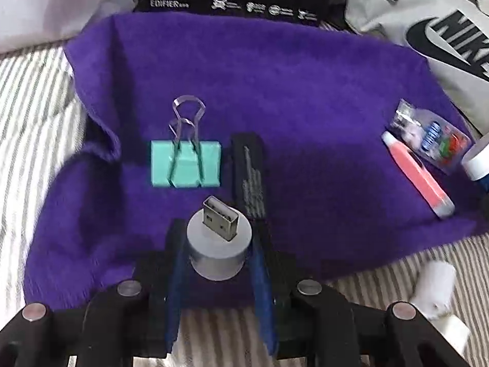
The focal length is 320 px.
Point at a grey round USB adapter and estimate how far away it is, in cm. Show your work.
Location: (217, 245)
Opposite edges: (187, 225), (245, 258)
Span in the image = sqrt((245 - 187)^2 + (258 - 225)^2) = 67 px
True span ≈ 2.4 cm
Distance = focal length * true span / span in the image = 320 * 2.4 / 67 = 11.5 cm
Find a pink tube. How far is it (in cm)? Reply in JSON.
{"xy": [417, 173], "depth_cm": 21.7}
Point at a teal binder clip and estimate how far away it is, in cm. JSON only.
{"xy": [185, 163], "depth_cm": 18.7}
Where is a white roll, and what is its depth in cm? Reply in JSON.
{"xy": [435, 281], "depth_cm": 15.4}
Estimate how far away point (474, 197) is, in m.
0.221
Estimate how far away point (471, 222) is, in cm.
17.4
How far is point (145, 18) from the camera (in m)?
0.241
